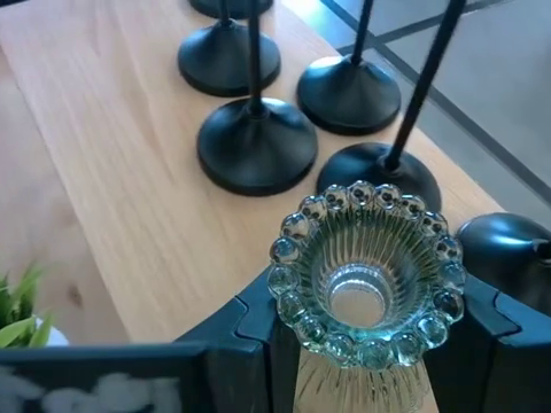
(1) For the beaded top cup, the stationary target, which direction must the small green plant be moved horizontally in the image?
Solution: right
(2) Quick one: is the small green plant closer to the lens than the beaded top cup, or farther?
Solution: farther
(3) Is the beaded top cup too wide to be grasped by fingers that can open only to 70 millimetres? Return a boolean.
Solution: False
